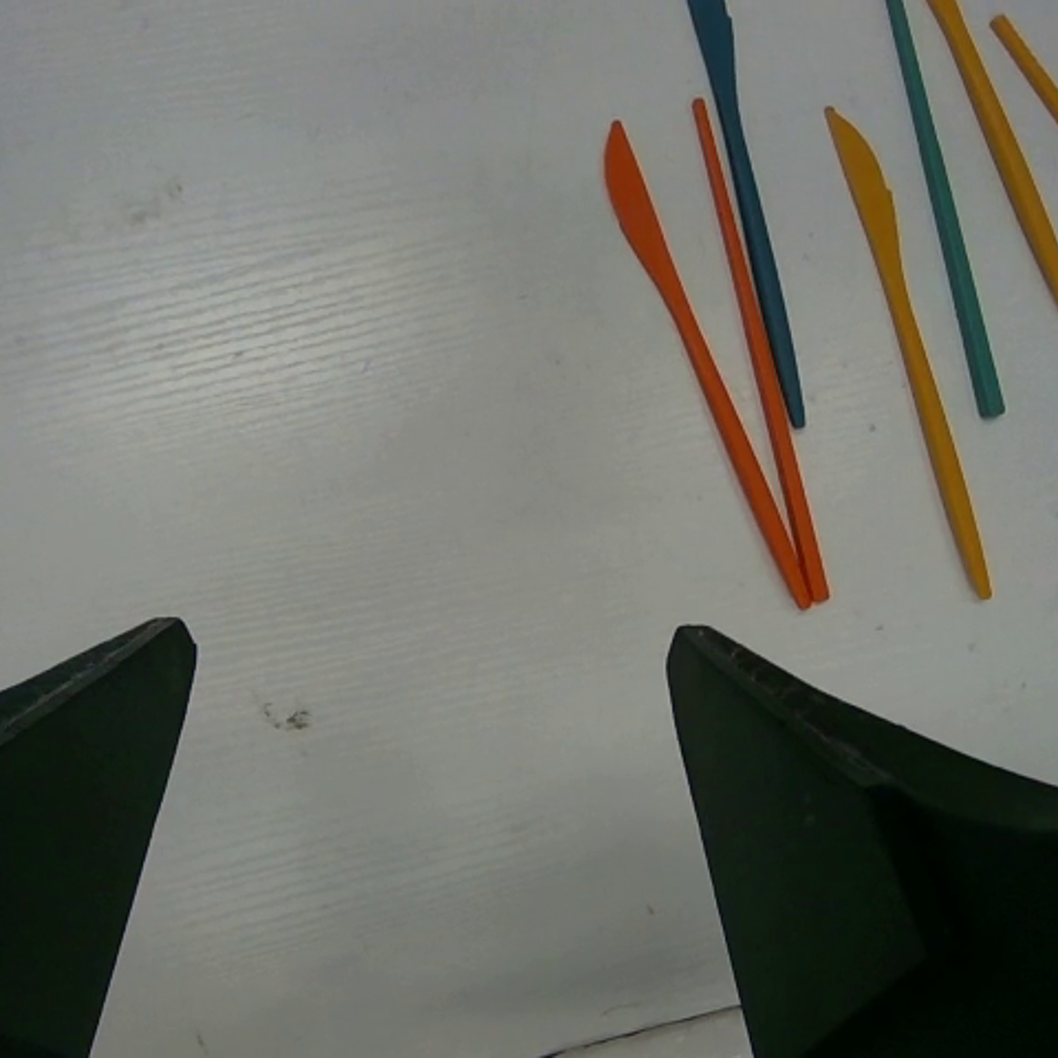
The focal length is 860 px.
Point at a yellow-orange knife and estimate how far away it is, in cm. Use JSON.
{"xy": [858, 164], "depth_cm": 31.1}
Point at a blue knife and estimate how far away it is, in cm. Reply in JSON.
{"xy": [781, 331], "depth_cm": 30.7}
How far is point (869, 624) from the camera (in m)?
0.31
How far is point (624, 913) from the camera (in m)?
0.30
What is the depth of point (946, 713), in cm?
30.9
